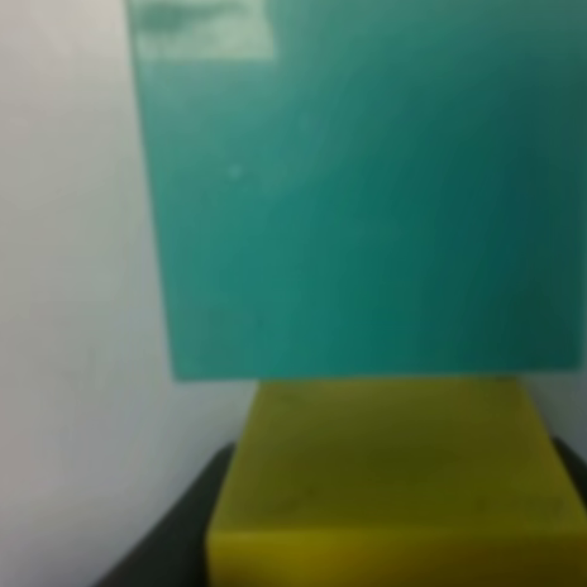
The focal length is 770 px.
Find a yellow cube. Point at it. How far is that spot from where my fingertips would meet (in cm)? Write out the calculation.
Where the fingertips would meet: pixel (372, 481), depth: about 12.0 cm
Yellow cube: pixel (370, 485), depth: about 8.9 cm
Forward = object depth - fingertip depth = 8.9 - 12.0 = -3.1 cm
Right of the fingertips: about -0.1 cm
Down from the fingertips: about -0.7 cm
Distance = sqrt(forward^2 + right^2 + down^2) = sqrt((-3.1)^2 + (-0.1)^2 + (-0.7)^2) = 3.2 cm
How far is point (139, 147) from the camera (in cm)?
11.3
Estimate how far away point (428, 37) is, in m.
0.077
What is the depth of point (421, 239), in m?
0.084
